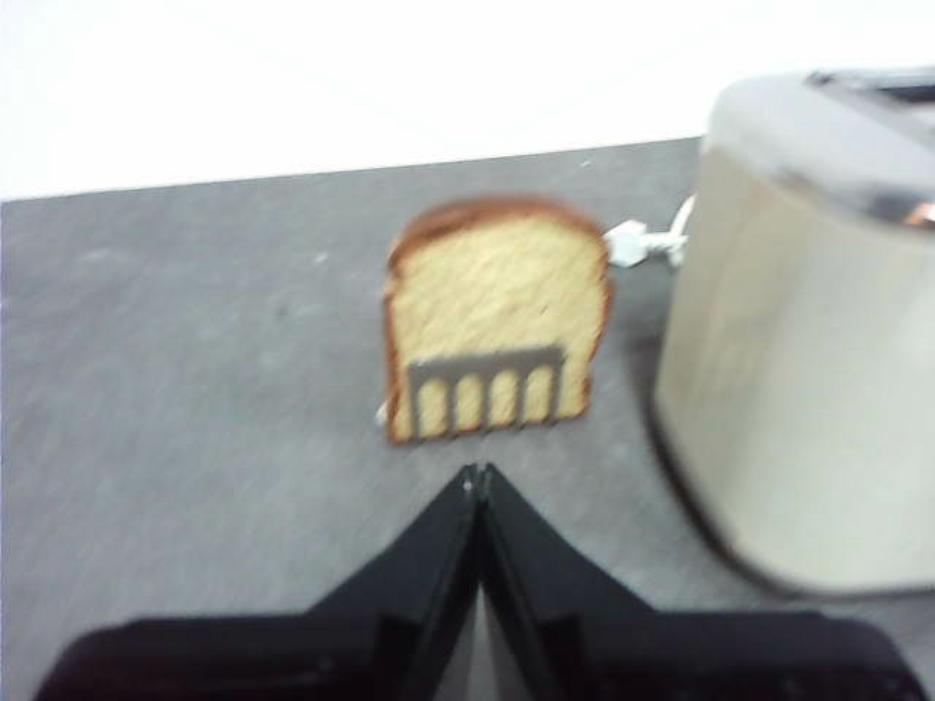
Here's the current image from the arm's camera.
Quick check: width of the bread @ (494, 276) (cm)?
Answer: Approx. 11 centimeters
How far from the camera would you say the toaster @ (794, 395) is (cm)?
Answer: Approx. 23 centimeters
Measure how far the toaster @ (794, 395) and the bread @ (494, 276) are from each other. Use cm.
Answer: Approx. 13 centimeters
